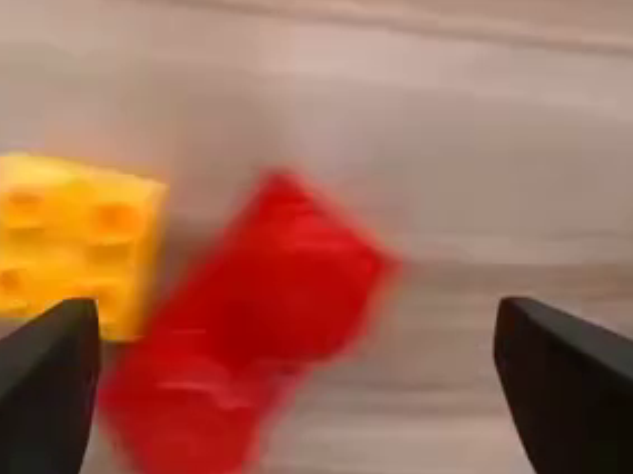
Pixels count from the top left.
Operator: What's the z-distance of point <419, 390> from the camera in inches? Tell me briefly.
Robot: The camera depth at point <419, 390> is 6.8 inches.
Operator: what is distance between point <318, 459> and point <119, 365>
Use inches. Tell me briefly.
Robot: Going straight from point <318, 459> to point <119, 365> covers 2.1 inches.
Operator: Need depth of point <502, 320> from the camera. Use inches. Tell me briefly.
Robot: Along the camera's viewing axis, point <502, 320> is 4.4 inches out.
